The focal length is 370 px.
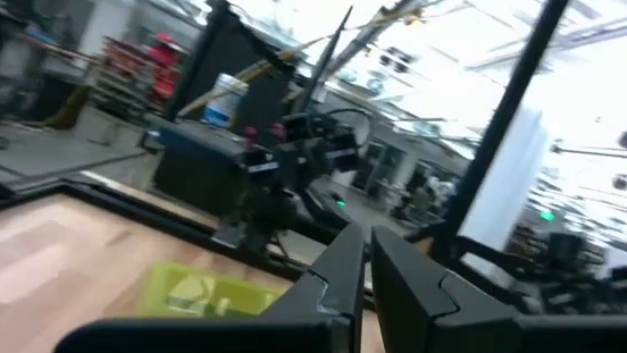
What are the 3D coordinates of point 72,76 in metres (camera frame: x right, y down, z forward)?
(-2.210, -0.917, 3.470)

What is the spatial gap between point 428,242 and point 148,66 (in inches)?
156.52

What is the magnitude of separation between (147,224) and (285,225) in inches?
9.87

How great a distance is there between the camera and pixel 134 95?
12.952 ft

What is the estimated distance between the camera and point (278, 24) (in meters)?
4.177

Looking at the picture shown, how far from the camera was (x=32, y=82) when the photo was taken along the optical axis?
3.154 metres

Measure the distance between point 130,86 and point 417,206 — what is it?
11.357ft

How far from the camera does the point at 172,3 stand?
4.239 meters

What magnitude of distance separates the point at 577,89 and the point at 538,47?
3.590 metres

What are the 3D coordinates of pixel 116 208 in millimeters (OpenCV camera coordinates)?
(-328, 53, 629)

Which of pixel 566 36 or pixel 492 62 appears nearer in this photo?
pixel 566 36

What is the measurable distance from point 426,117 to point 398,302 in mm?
4653

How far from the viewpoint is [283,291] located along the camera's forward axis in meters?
0.623

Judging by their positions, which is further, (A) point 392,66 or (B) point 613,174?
(A) point 392,66

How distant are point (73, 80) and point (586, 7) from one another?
4.571m

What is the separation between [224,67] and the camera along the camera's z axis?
94.6cm

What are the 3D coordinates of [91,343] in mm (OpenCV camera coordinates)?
(-21, 16, 36)

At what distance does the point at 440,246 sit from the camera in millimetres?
754

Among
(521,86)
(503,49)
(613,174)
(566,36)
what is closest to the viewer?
(521,86)

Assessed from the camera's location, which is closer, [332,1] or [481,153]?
[481,153]

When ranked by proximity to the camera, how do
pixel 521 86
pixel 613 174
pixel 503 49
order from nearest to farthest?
1. pixel 521 86
2. pixel 613 174
3. pixel 503 49

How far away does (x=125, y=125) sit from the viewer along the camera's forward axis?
163.11 inches

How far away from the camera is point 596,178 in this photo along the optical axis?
3624mm
